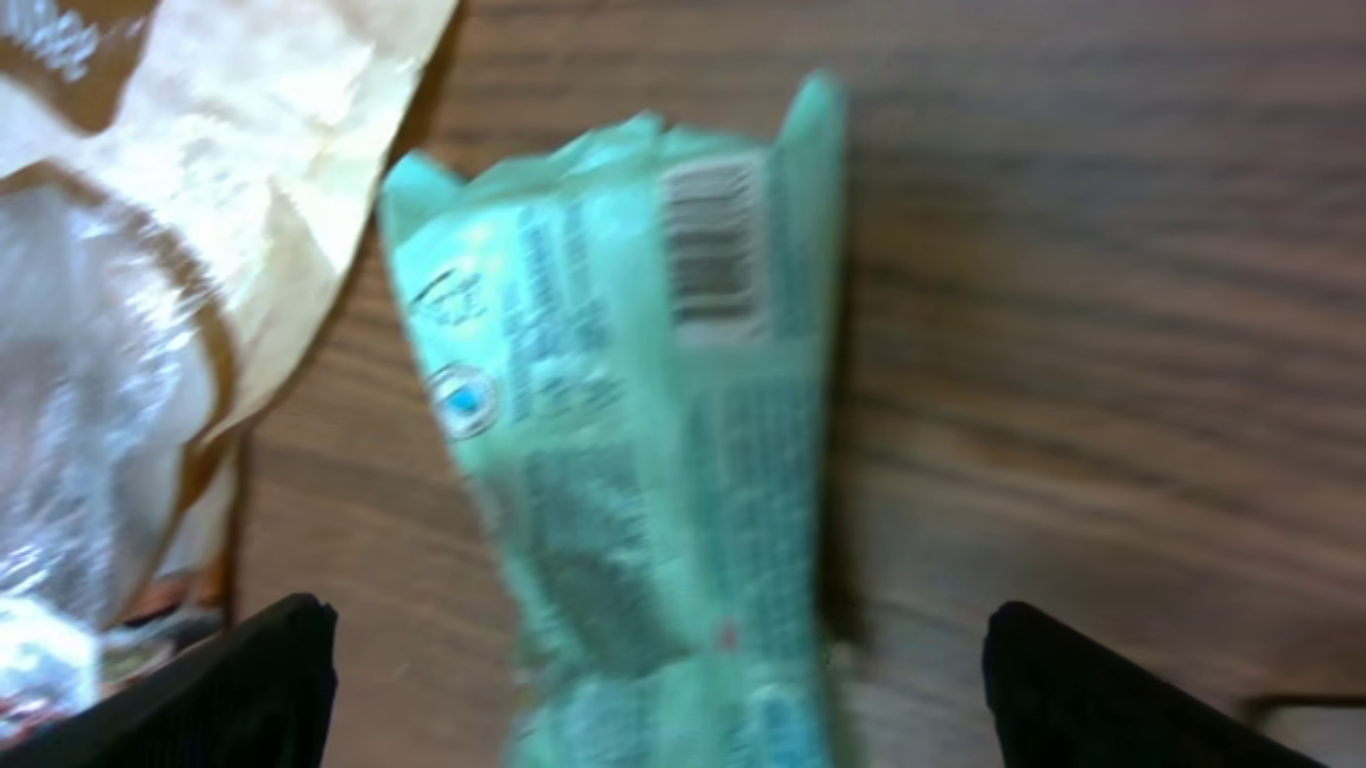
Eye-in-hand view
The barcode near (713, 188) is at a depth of 10.0 centimeters.
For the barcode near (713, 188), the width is 1.4 centimeters.
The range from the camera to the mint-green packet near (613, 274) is 10.6 centimeters.
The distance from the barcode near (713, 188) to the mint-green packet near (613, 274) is 2.0 centimeters.
